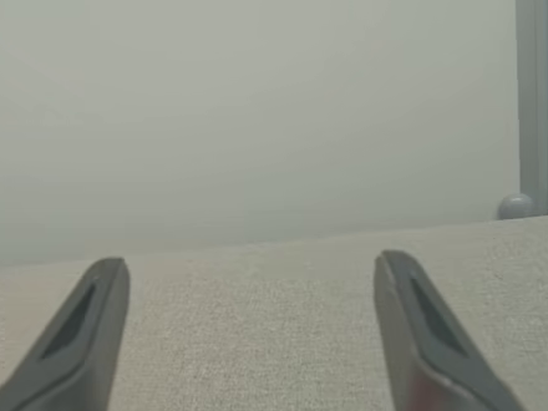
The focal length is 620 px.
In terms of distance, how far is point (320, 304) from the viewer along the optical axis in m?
0.386

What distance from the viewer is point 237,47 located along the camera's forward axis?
719 millimetres

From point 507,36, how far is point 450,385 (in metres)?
0.663

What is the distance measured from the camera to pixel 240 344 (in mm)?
357

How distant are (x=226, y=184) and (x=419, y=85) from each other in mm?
268

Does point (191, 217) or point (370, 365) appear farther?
point (191, 217)

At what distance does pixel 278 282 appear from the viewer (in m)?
0.421

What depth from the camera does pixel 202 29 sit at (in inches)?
28.16

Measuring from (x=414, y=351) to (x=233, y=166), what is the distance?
0.709 metres

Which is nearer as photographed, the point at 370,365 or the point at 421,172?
the point at 370,365

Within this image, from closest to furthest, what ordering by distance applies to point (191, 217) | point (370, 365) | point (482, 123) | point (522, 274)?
point (370, 365)
point (522, 274)
point (482, 123)
point (191, 217)

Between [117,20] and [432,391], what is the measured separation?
71.6 cm

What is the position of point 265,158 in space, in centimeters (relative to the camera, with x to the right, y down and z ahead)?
(-1.2, -5.8, 77.7)

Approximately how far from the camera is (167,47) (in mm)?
731

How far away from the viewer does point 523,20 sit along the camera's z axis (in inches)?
26.15

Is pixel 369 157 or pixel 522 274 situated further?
pixel 369 157

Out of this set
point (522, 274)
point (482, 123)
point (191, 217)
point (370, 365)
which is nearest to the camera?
point (370, 365)

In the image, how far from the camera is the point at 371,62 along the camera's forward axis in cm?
70.4

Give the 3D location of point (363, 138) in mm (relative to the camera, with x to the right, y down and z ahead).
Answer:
(105, -79, 746)

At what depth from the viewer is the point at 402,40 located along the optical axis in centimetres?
68.9

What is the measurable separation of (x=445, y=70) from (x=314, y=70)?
0.474ft

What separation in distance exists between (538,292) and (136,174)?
571 millimetres

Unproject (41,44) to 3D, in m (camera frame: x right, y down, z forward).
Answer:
(-0.287, -0.199, 0.751)
